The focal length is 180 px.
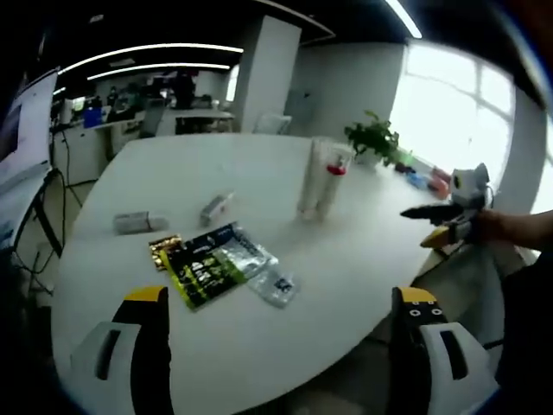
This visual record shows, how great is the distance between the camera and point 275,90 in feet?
8.612

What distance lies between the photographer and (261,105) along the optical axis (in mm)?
2677

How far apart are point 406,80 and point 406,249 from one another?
8.751 ft

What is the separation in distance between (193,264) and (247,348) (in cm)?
15.1

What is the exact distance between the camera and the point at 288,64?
2421mm

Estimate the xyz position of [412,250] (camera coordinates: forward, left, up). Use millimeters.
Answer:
(382, -348, -115)

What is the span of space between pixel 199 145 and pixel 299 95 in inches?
129.22

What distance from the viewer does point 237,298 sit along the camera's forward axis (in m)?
0.224

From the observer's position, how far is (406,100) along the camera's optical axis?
69.29 inches

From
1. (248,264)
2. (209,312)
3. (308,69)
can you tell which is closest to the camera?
(209,312)

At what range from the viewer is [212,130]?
3236mm

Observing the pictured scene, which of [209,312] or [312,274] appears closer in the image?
[209,312]

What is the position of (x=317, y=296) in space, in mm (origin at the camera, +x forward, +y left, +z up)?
(249, -56, -135)

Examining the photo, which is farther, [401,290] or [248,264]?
[248,264]

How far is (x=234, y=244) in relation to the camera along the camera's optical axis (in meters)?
0.306

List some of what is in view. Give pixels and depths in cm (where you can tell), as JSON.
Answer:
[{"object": "small box", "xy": [138, 223], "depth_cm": 26.8}, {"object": "clear sachet", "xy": [275, 285]}, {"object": "small tube", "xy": [214, 207], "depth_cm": 34.2}, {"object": "dark sachet pack", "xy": [212, 264], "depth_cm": 26.0}, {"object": "potted plant", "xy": [373, 139], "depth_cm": 91.7}]

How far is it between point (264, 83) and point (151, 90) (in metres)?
3.467

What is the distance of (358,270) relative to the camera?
306 millimetres
